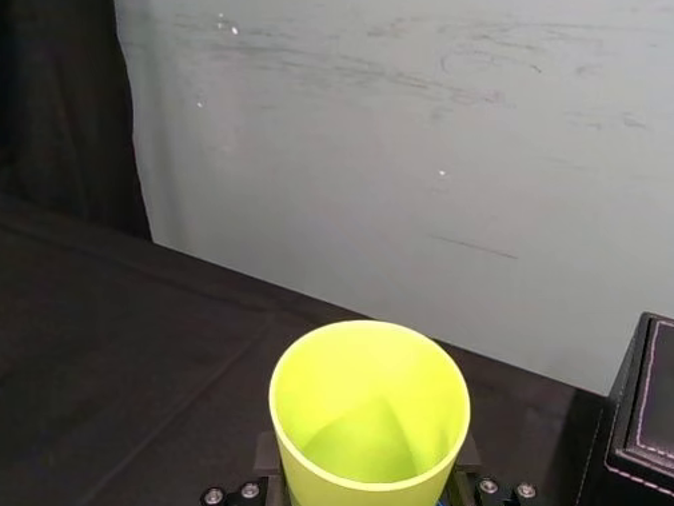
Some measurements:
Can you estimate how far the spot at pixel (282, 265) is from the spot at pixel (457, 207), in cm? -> ~32.8 centimeters
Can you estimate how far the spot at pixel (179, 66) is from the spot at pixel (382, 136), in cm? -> ~34.9 centimeters
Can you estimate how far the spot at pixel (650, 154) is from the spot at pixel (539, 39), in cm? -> ~15.9 centimeters
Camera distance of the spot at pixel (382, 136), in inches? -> ~26.7 inches
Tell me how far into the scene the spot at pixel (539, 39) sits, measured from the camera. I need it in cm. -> ~54.2 centimeters
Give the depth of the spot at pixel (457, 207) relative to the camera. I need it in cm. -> ~66.4 centimeters
